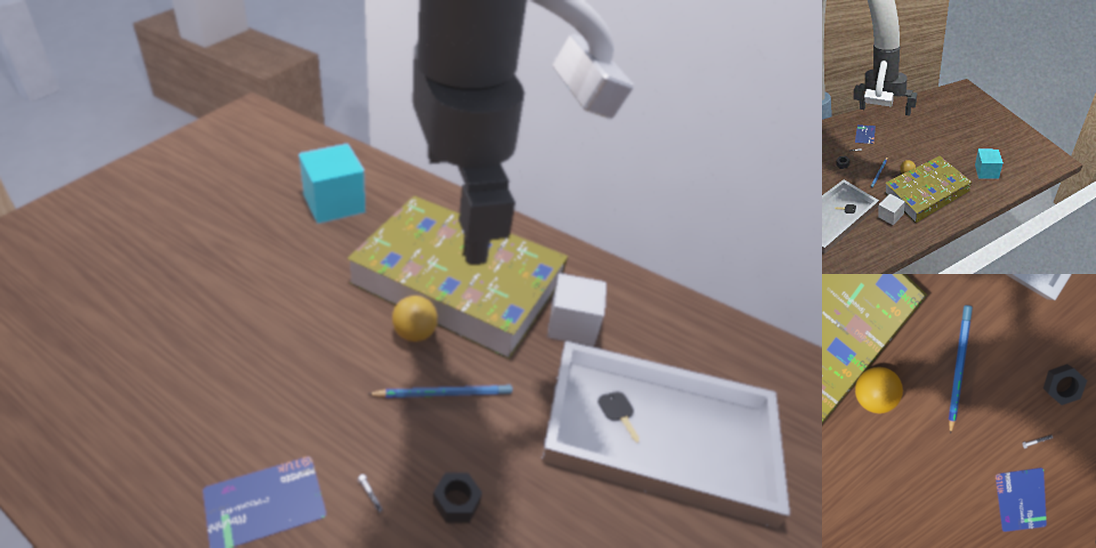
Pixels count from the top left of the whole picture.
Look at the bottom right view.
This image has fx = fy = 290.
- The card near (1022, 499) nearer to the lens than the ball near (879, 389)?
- no
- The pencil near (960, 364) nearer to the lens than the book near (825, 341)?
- no
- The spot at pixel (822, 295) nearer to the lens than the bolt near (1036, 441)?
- yes
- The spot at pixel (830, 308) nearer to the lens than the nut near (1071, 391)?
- yes
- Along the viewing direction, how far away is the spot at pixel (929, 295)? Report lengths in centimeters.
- roughly 25.8 cm
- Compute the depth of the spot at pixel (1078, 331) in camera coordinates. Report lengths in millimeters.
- roughly 274 mm
